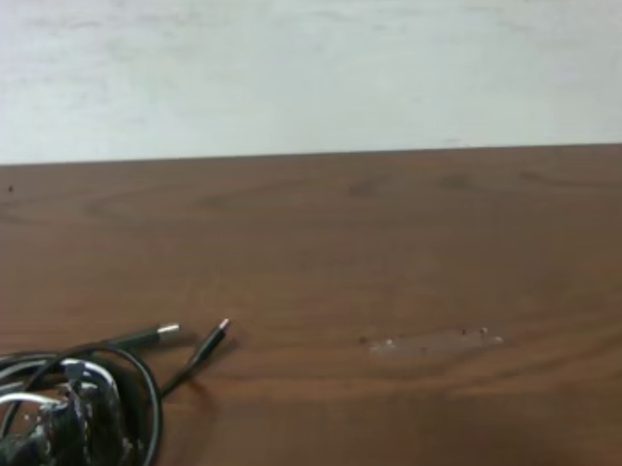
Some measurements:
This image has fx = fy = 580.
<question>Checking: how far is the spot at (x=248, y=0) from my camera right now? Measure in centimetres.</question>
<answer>Estimated at 53.9 centimetres.</answer>
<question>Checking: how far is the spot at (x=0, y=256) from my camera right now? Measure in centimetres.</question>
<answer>Estimated at 49.4 centimetres.</answer>
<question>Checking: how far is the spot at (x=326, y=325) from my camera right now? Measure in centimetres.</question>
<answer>Estimated at 36.7 centimetres.</answer>
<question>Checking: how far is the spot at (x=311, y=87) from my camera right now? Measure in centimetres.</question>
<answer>Estimated at 57.4 centimetres.</answer>
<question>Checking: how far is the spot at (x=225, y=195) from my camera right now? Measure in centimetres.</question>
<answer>Estimated at 54.0 centimetres.</answer>
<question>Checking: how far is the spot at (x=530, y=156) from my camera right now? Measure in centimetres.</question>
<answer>Estimated at 54.4 centimetres.</answer>
